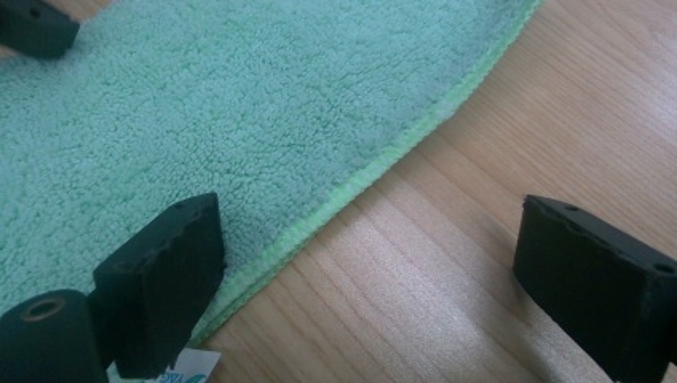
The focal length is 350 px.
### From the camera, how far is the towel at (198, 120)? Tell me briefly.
Depth: 0.105 metres.

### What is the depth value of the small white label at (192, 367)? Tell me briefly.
The depth is 0.088 metres.

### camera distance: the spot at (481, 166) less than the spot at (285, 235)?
nope

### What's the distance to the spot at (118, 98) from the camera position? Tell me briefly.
Maybe 0.109 metres.

